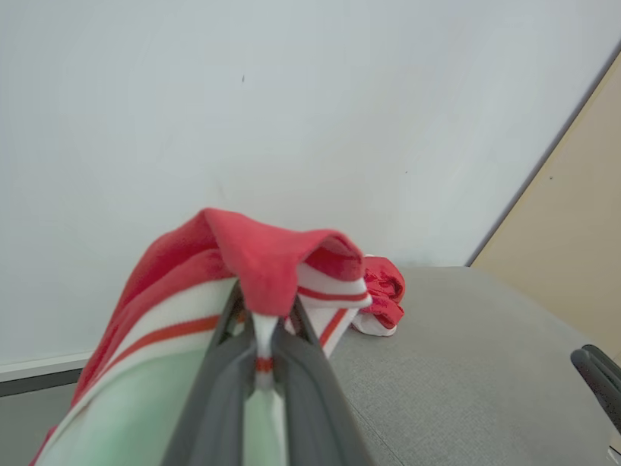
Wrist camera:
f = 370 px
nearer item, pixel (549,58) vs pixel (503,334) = pixel (503,334)
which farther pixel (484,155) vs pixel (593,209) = pixel (593,209)
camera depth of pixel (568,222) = 153 cm
